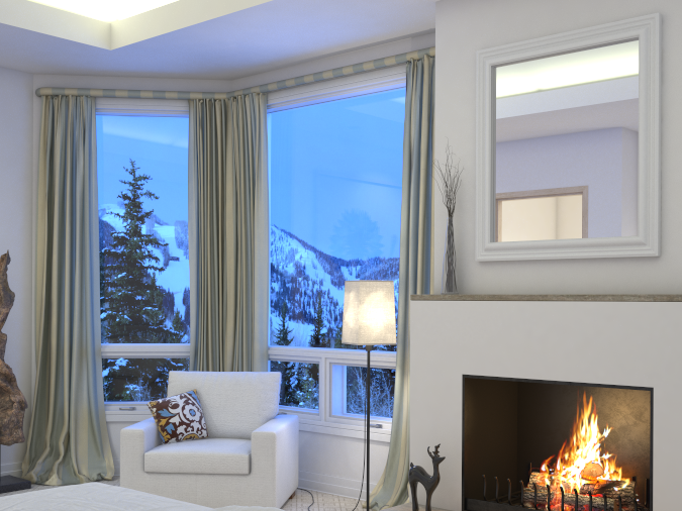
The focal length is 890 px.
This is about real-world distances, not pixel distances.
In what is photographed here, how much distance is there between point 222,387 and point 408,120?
1753 mm

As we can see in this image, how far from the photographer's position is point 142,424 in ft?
15.2

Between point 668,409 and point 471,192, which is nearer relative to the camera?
point 668,409

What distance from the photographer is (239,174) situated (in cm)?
561

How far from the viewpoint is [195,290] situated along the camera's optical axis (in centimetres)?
564

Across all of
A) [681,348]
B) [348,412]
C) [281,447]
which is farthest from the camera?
[348,412]

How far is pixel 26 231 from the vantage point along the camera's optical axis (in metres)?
5.61

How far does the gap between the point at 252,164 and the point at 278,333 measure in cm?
105

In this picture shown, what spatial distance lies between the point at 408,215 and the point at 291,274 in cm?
106

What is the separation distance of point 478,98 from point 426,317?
1.01m

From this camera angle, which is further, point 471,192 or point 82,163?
point 82,163

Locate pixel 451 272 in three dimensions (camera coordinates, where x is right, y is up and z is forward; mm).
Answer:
(495, -75, 4004)

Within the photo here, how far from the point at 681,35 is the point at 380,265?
2099mm

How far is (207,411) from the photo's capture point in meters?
4.86

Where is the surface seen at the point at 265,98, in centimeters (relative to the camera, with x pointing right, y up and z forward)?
(-46, 95, 552)

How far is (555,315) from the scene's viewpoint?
3.62m

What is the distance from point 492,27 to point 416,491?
2082 mm

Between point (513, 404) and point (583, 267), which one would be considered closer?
point (583, 267)

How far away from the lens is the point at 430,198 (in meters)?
4.62

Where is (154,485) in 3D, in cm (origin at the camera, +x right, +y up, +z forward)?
(-94, -115, 446)

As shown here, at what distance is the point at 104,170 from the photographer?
227 inches

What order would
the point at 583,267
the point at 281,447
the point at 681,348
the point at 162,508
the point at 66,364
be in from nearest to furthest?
the point at 162,508, the point at 681,348, the point at 583,267, the point at 281,447, the point at 66,364

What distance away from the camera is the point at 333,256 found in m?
5.23
